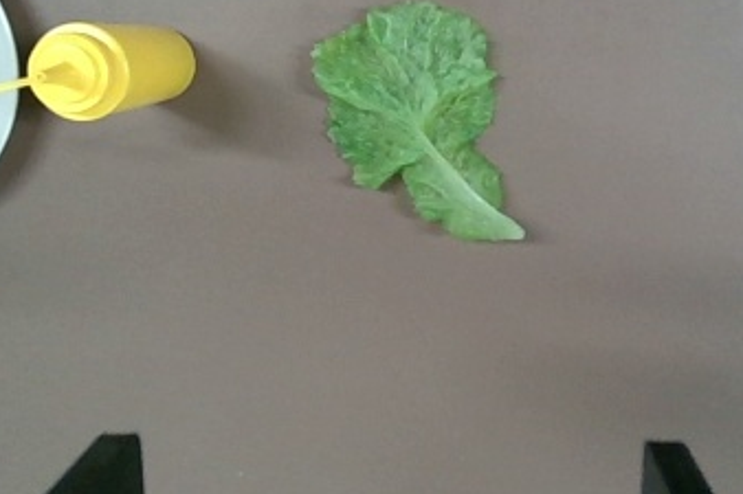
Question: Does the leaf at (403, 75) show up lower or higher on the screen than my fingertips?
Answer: higher

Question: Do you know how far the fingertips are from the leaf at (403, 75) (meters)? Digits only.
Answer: 0.391

